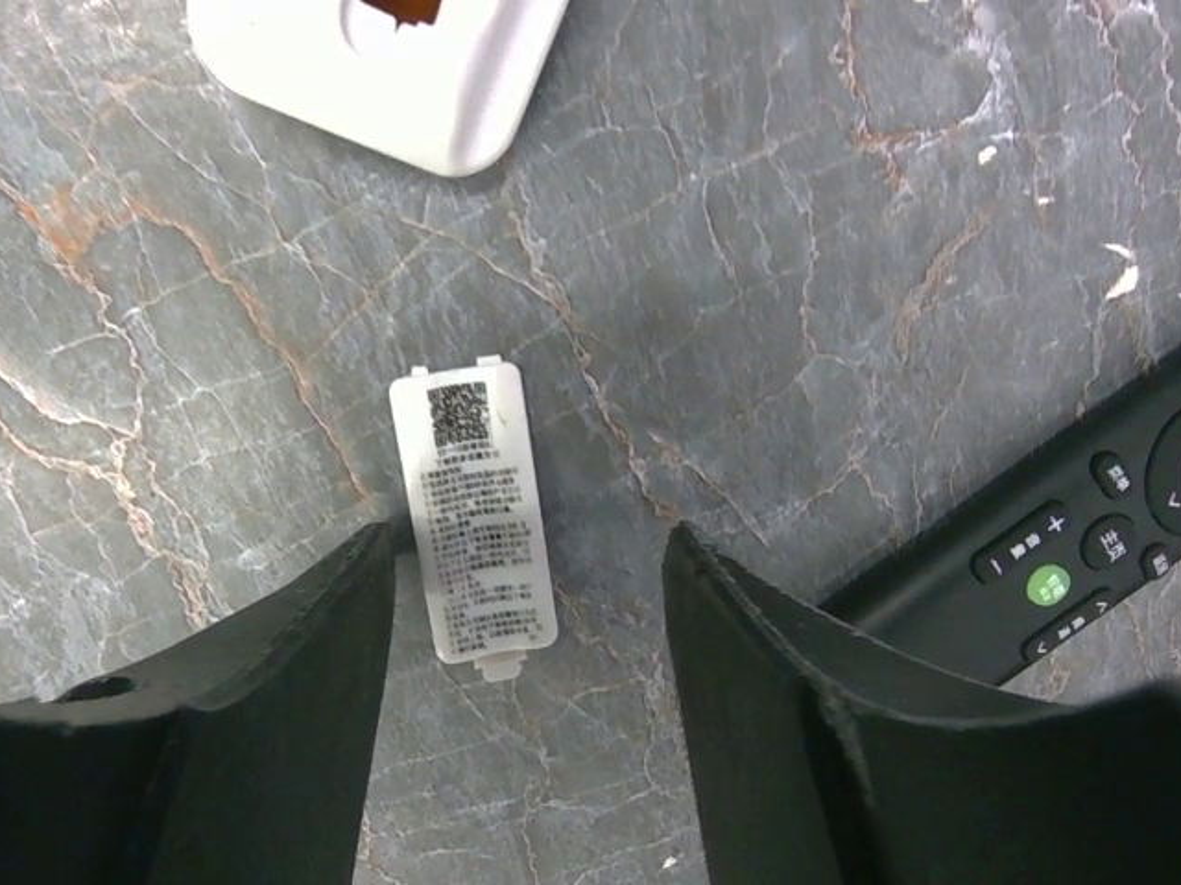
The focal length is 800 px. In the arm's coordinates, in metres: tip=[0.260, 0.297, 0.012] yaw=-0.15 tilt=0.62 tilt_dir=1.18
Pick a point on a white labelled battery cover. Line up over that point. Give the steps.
White labelled battery cover: pixel (462, 423)
Spot straight below the gripper: (523, 522)
Offset right in the image ≈ -0.011 m
Offset up in the image ≈ 0.021 m
Image right, in the arm's axes = (cos(yaw), sin(yaw)) = (cos(-0.15), sin(-0.15)) = (0.989, -0.149)
Image up, in the arm's axes = (-sin(yaw), cos(yaw)) = (0.149, 0.989)
Move = offset right × image right + offset up × image up = -0.011 × (0.989, -0.149) + 0.021 × (0.149, 0.989) = (-0.008, 0.022) m
Goal = tip + move = (0.260, 0.297) + (-0.008, 0.022) = (0.252, 0.319) m
Length of the move = √((-0.008)² + 0.022²) = 0.023 m
Lined up to begin with (within 0.02 m)? 0.023 ≥ 0.02, so no
